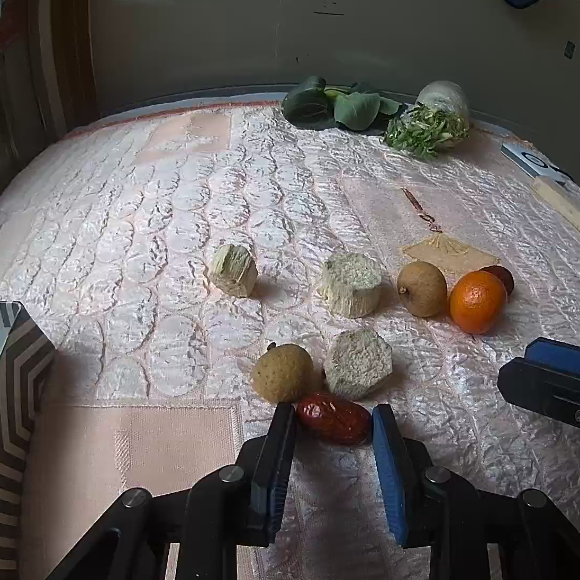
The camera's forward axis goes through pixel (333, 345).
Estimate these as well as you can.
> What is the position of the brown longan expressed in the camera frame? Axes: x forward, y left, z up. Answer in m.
(0.120, 0.018, -0.013)
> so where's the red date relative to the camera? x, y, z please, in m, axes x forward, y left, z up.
(0.118, 0.000, -0.030)
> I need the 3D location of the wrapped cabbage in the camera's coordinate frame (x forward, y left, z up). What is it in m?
(0.271, -0.108, 0.232)
